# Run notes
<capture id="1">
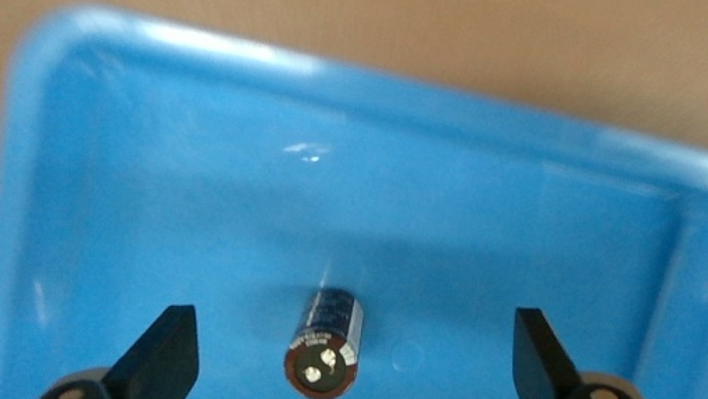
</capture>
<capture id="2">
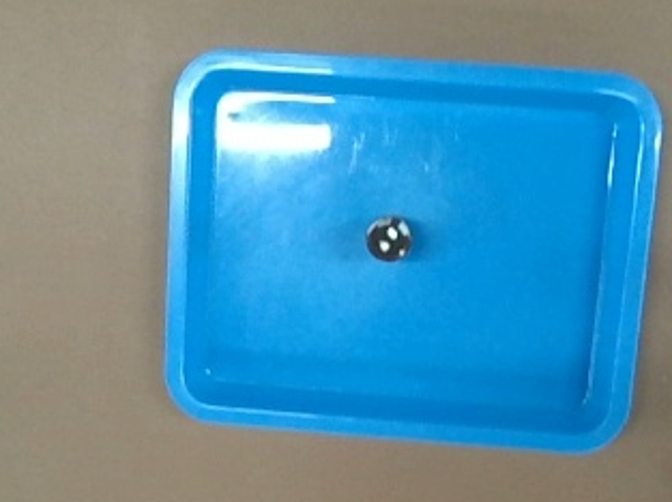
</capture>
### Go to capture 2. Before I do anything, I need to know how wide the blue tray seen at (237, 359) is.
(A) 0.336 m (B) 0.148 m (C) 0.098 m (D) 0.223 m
(A)

